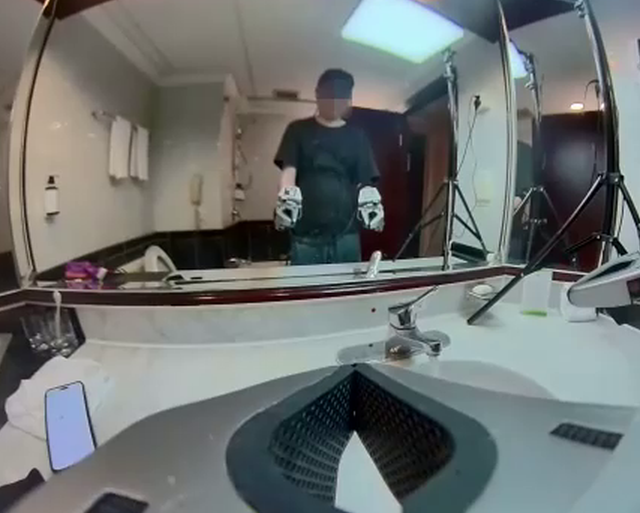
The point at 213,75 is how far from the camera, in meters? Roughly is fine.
1.44 meters
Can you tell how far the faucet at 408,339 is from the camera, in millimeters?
392 millimeters
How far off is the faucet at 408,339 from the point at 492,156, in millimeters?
1008 millimeters
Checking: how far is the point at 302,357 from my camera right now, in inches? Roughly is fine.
18 inches
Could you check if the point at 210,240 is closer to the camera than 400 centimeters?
Yes
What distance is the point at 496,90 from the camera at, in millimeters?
727 millimeters
